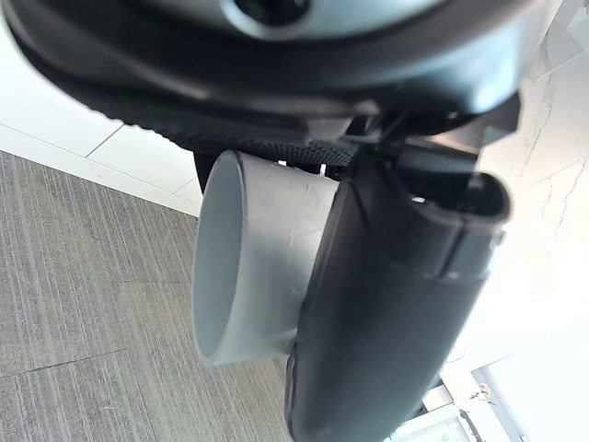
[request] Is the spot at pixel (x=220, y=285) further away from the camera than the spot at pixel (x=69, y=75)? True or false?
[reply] True.
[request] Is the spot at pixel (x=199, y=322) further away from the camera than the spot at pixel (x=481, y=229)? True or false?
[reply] True.
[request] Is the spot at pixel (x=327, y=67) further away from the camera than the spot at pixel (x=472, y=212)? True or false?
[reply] False.
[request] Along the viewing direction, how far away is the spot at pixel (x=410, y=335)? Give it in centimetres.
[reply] I'd estimate 7.0 centimeters.
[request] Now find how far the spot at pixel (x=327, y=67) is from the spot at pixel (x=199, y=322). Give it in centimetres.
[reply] Looks like 15.0 centimeters.
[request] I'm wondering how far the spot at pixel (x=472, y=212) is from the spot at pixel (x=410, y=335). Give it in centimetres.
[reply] Just about 4.0 centimeters.
